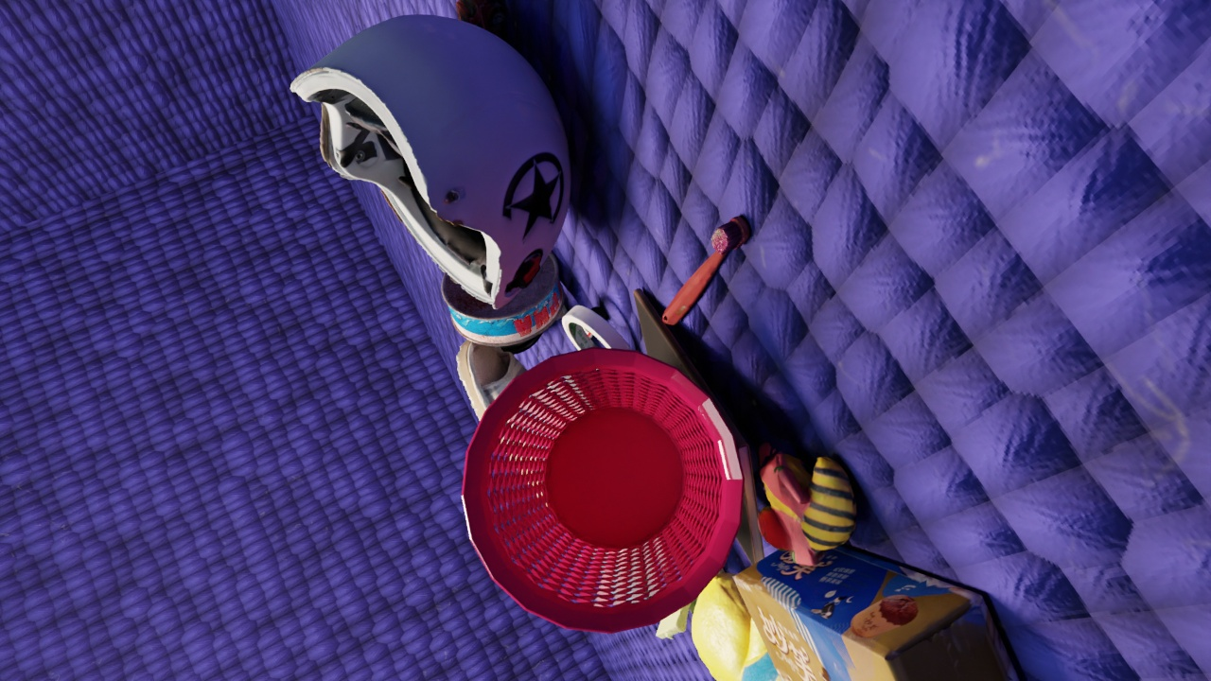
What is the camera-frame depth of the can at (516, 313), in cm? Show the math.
Opposite edges: (452, 320), (563, 296)
Physical size parallel to the image plane ≈ 12.6 cm
Size in the image = √((563 - 452)² + (320 - 296)²) = 114 px
Focal length ≈ 870 px
Distance from the camera = focal length × physical size / size in the image = 870 × 12.6 / 114 = 96.2 cm
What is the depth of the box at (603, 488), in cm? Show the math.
Opposite edges: (611, 408), (611, 550)
Physical size parallel to the image plane ≈ 14.7 cm
Size in the image = 550 - 408 = 142 px
Distance from the camera = focal length × physical size / size in the image = 870 × 14.7 / 142 = 90.1 cm
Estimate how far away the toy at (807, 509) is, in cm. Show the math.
Opposite edges: (796, 458), (796, 563)
Physical size parallel to the image plane ≈ 7.0 cm
Size in the image = 563 - 458 = 105 px
Distance from the camera = focal length × physical size / size in the image = 870 × 7.0 / 105 = 58.0 cm
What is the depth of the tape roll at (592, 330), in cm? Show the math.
Opposite edges: (577, 305), (627, 351)
Physical size parallel to the image plane ≈ 6.8 cm
Size in the image = √((627 - 577)² + (351 - 305)²) = 68 px
Distance from the camera = focal length × physical size / size in the image = 870 × 6.8 / 68 = 87.0 cm
